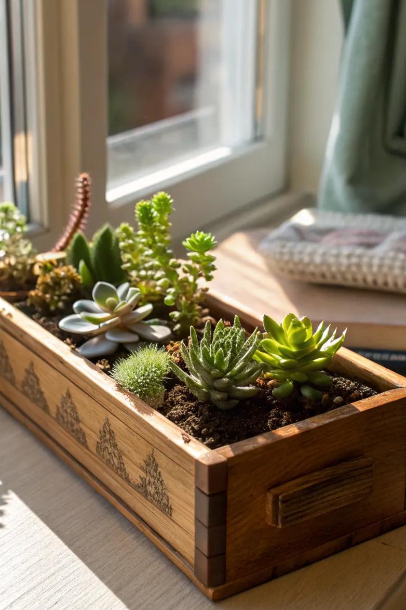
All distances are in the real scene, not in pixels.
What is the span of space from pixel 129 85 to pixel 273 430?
71 cm

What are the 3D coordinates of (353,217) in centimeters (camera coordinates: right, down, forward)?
(19, -11, 108)

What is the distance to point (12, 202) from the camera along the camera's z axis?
1.02 m

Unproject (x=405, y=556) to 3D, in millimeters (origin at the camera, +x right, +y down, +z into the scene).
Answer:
(153, 190, 647)

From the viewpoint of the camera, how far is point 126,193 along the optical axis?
3.71 feet

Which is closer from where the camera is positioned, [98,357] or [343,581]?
[343,581]

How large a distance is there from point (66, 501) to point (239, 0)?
2.97 feet

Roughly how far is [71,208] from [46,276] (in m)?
0.25

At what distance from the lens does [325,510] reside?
61 centimetres

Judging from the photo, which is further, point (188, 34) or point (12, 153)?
point (188, 34)

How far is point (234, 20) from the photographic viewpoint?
1335mm

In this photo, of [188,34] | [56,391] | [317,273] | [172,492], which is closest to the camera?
[172,492]

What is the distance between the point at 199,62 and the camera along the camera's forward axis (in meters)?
1.32

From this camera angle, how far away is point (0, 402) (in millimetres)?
856

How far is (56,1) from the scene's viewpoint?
0.96 m

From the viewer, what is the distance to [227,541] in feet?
1.90

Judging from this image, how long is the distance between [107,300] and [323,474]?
249mm

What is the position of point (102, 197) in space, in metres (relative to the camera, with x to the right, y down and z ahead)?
(-0.13, -0.14, 1.07)

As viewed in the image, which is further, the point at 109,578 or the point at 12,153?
the point at 12,153

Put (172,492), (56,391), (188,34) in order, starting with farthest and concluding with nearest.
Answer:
(188,34), (56,391), (172,492)

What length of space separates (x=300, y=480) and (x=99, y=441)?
18cm

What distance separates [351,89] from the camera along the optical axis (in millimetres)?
1158

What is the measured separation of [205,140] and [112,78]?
24 centimetres
